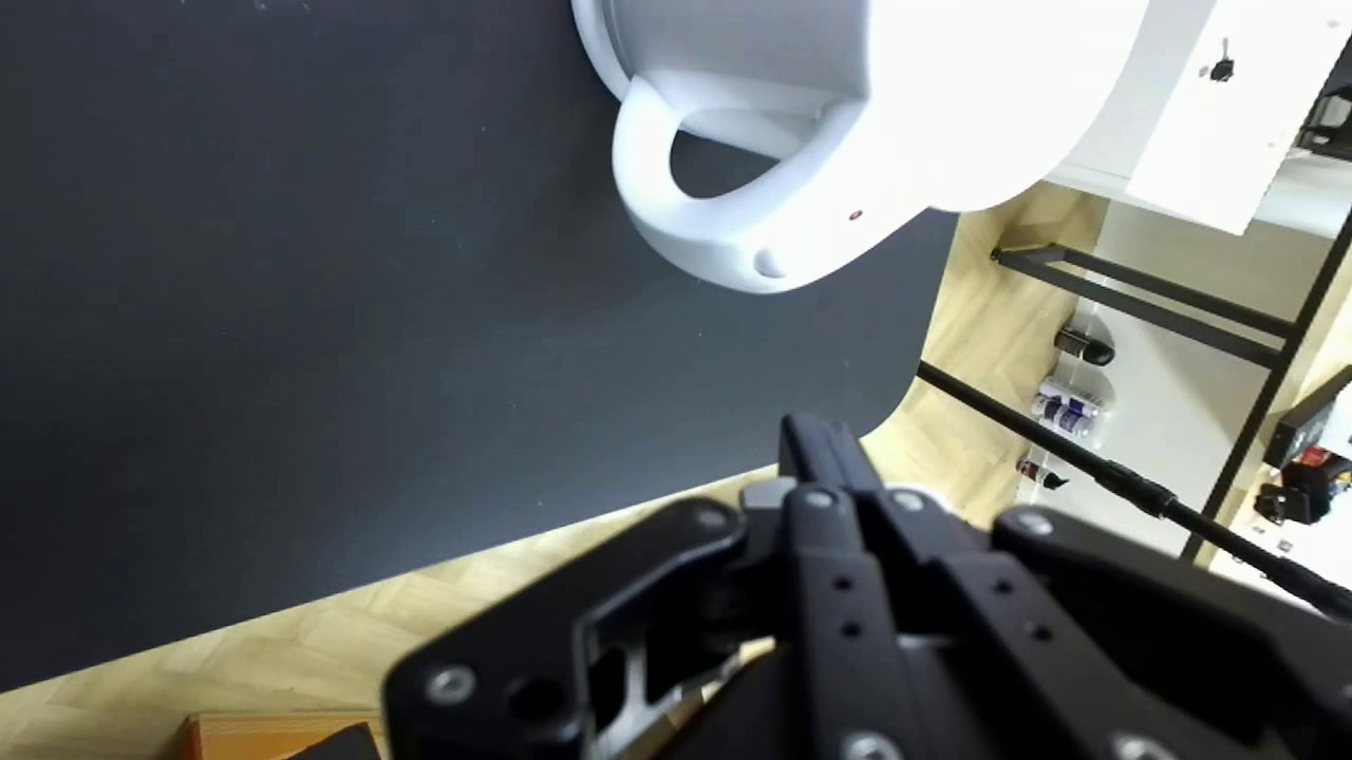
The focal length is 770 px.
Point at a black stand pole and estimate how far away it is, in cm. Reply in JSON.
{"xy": [1143, 492], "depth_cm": 88.4}
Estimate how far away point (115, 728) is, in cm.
115.7
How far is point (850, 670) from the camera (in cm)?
8.0
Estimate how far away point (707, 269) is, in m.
0.257
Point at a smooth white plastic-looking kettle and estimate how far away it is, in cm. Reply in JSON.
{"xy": [917, 101], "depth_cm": 22.0}
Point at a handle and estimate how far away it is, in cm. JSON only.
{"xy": [744, 239], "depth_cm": 23.5}
